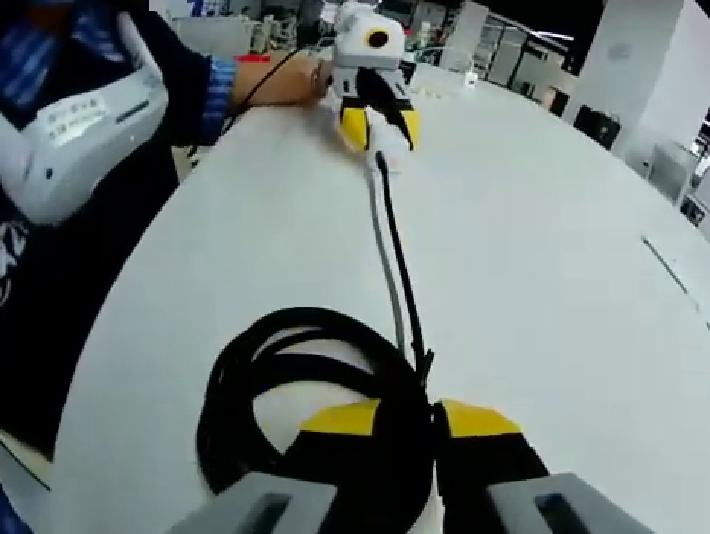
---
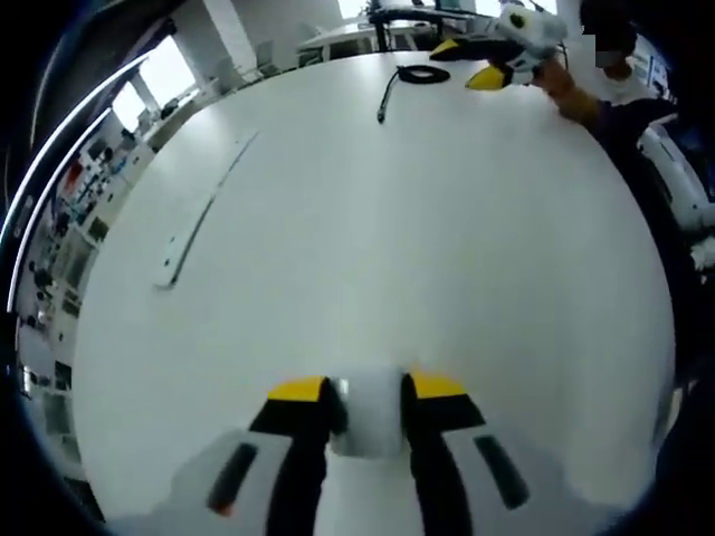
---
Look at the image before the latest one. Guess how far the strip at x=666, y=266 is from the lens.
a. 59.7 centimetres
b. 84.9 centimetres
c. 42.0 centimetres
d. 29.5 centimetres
d. 29.5 centimetres
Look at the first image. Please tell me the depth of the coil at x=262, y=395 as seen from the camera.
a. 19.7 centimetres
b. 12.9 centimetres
b. 12.9 centimetres
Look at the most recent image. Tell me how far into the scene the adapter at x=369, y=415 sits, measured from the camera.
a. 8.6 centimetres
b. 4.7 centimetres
a. 8.6 centimetres
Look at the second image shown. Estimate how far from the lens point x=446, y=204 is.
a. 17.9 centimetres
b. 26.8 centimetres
a. 17.9 centimetres
